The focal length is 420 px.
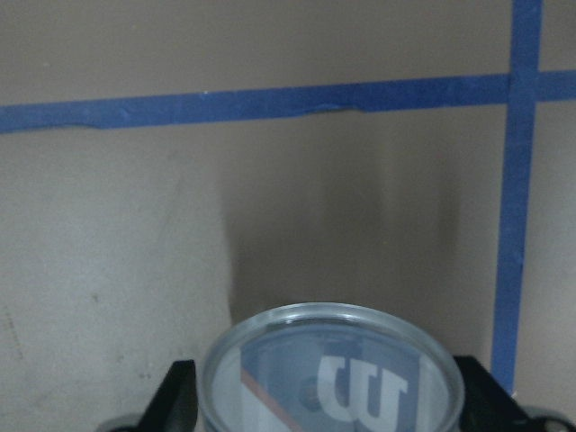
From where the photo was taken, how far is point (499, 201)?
0.497ft

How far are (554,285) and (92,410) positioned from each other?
19.1 cm

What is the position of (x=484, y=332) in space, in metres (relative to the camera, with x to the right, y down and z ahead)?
(0.077, 0.045, 0.164)

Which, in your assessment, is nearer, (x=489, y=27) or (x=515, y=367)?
(x=489, y=27)

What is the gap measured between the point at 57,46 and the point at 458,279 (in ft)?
0.54

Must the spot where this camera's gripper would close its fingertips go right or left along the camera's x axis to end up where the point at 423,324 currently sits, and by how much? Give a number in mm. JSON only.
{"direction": "right", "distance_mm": 40}

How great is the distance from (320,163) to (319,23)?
0.149 ft

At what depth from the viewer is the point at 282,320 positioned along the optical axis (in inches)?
6.24

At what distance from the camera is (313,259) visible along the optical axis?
0.511ft

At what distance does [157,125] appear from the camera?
14.3cm

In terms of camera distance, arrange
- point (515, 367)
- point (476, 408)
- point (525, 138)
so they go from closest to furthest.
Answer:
point (476, 408) → point (525, 138) → point (515, 367)

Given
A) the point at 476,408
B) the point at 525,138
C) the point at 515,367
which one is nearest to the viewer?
the point at 476,408

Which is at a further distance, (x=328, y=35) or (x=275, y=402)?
(x=275, y=402)

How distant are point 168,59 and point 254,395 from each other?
0.12 metres

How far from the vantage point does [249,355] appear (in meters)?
0.16

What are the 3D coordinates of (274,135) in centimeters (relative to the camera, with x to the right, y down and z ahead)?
(-0.5, -2.8, 14.4)

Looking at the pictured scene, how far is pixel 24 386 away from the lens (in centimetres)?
16.7

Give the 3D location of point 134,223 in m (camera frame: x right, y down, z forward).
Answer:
(-0.056, 0.002, 0.151)

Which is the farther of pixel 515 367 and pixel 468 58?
pixel 515 367

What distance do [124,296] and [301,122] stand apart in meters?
0.09

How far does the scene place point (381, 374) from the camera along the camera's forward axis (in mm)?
156

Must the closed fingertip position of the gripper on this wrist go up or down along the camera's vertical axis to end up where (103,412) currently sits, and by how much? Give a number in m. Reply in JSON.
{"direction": "down", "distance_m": 0.022}

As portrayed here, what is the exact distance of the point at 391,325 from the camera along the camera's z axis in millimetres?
159

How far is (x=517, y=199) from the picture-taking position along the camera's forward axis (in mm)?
151

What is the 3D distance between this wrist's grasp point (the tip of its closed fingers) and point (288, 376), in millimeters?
13

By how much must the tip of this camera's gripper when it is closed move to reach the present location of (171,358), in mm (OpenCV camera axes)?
(-59, -2, 5)

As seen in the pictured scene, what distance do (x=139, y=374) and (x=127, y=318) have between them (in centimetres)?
2.5
